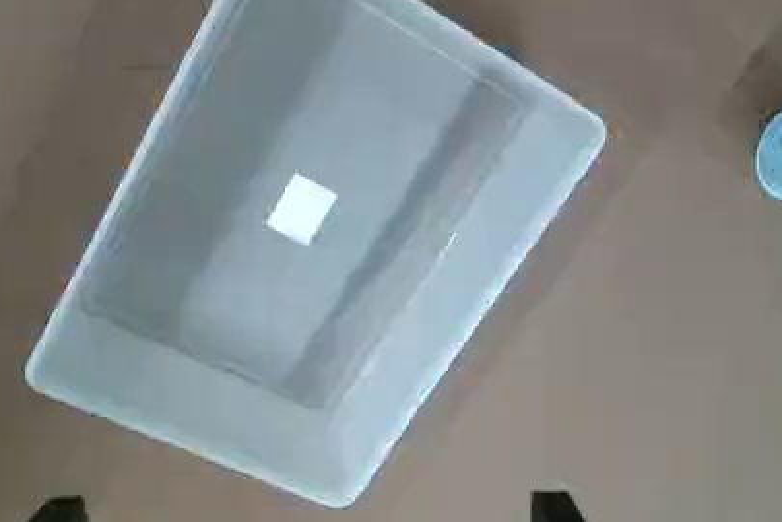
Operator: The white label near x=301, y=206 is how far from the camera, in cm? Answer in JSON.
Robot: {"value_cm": 55.5}
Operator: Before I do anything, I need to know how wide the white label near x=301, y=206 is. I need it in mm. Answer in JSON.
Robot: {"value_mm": 36}
